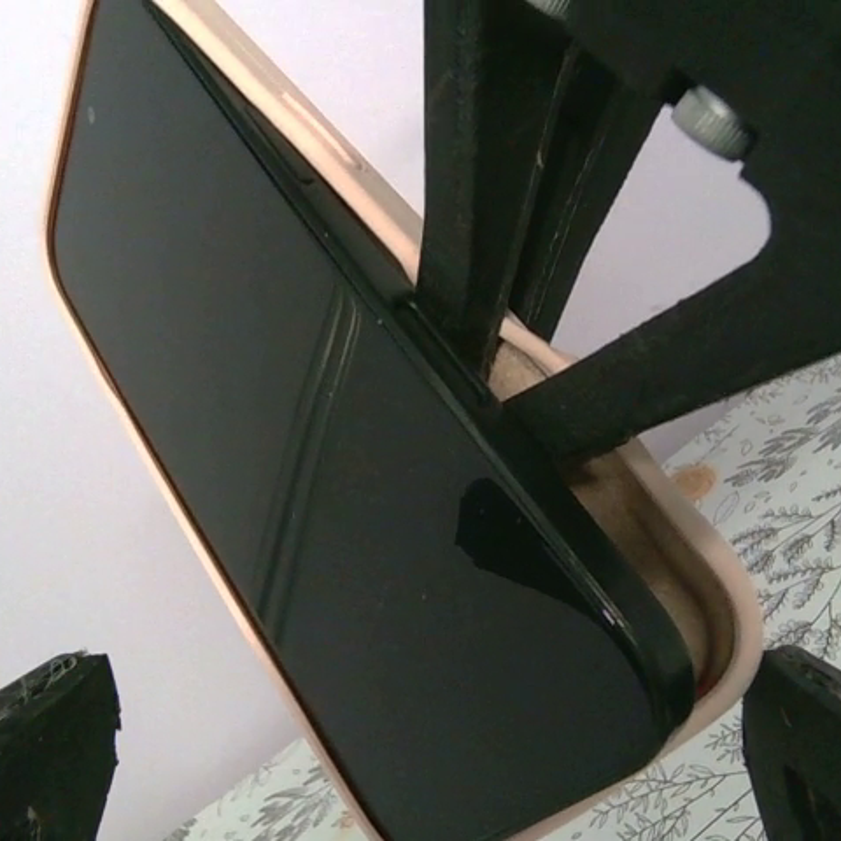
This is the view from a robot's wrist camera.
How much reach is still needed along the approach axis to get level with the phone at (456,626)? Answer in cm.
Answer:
~0.7 cm.
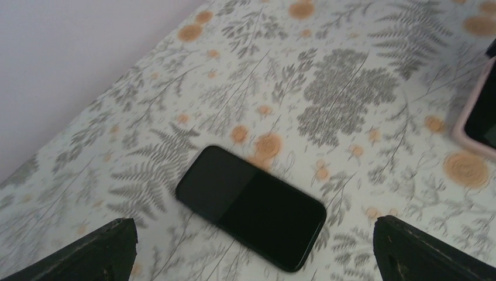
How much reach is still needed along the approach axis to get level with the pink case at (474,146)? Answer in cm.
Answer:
~16.6 cm.
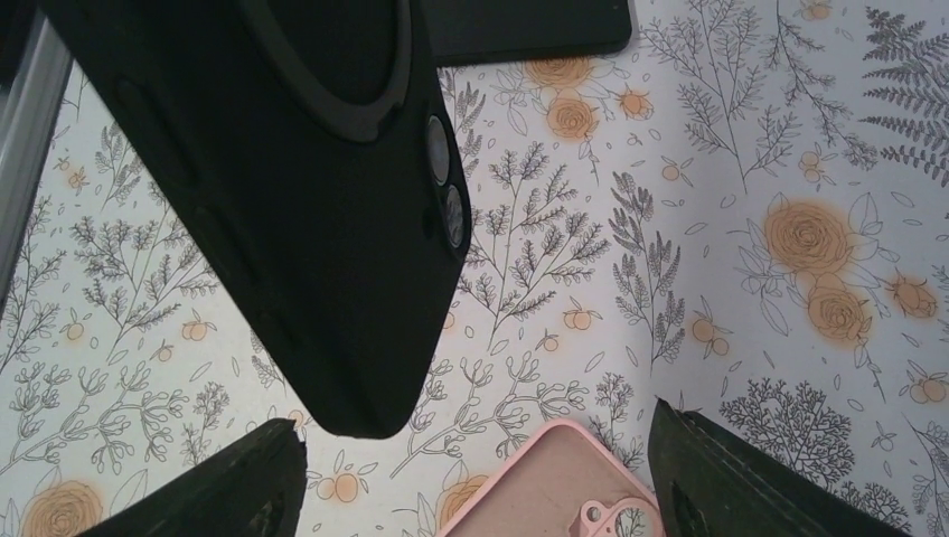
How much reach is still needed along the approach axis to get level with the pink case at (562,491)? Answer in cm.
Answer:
~8.6 cm.
